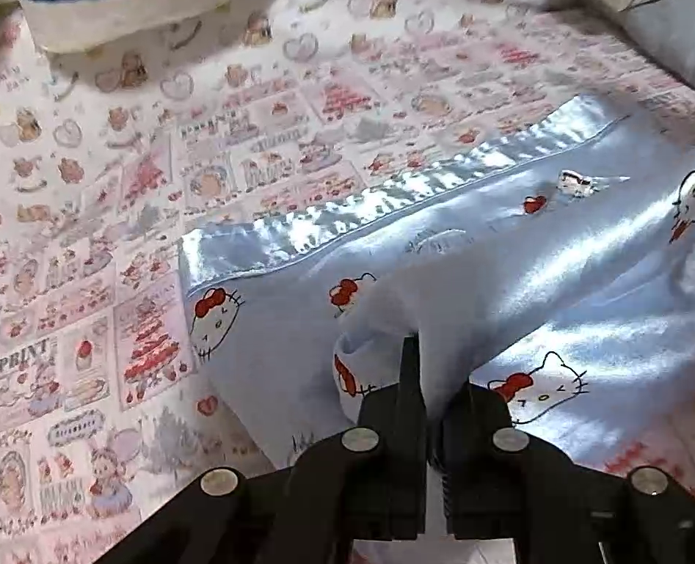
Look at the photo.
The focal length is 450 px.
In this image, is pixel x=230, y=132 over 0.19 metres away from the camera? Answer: yes
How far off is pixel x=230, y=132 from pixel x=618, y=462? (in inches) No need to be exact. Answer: 13 inches
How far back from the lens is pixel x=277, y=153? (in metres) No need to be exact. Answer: 0.31 metres
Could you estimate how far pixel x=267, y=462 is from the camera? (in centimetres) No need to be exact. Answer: 18 centimetres
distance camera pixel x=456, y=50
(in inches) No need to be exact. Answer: 15 inches
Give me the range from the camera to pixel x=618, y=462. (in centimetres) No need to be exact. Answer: 15 centimetres
